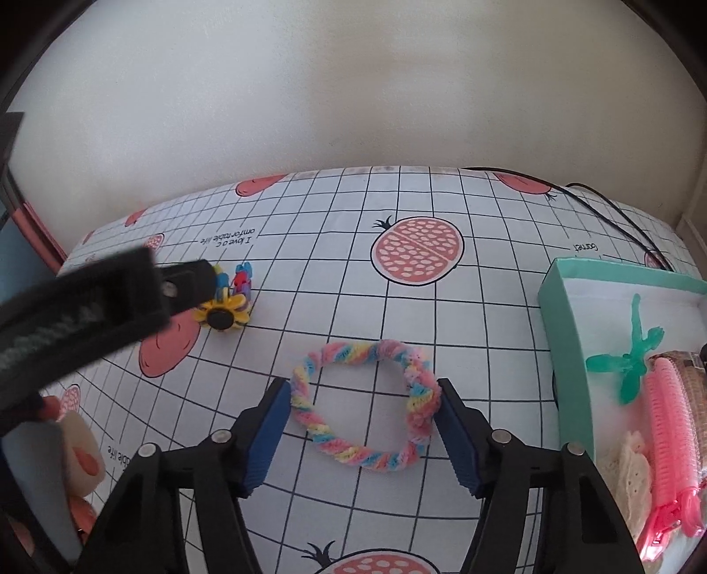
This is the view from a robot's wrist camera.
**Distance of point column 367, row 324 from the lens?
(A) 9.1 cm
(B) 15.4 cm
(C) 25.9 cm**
(B)

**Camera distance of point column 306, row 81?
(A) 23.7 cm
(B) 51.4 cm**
(A)

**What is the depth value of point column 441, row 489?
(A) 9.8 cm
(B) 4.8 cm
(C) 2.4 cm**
(A)

